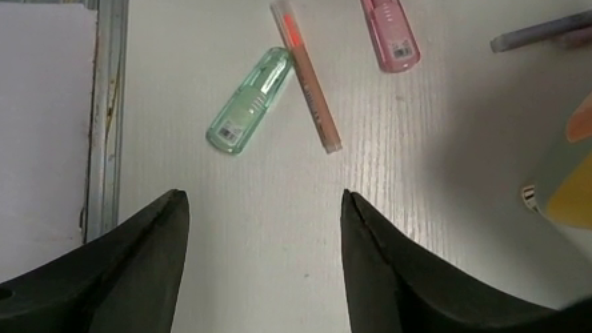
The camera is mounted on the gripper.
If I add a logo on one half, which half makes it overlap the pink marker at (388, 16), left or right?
Right.
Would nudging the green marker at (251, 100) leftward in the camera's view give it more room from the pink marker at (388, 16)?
Yes.
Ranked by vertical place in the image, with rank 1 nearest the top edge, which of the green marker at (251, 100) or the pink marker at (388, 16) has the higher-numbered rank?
The green marker.
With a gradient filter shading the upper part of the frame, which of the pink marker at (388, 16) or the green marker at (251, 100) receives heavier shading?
The pink marker.
